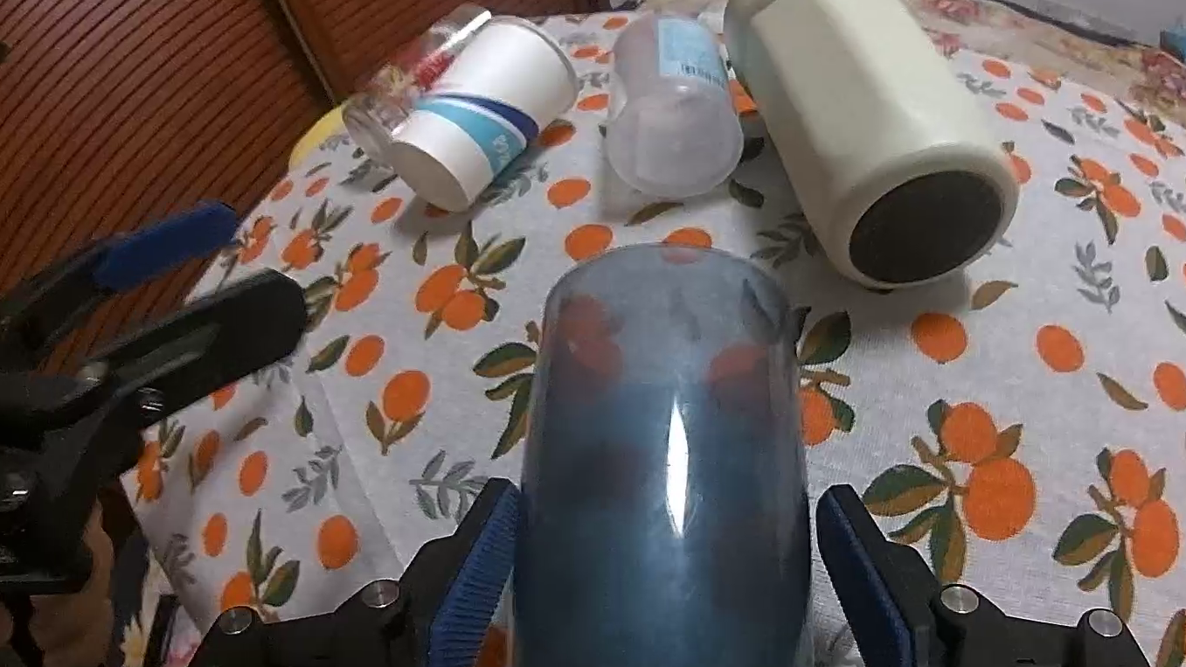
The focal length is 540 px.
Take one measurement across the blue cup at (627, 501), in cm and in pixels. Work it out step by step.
Actual size ≈ 5.9 cm
Endpoints: (518, 499), (810, 506)
Size in the image = √((810 − 518)² + (506 − 499)²) = 292 px
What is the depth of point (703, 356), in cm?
10.3
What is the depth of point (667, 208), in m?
0.222
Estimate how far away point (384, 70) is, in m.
0.261
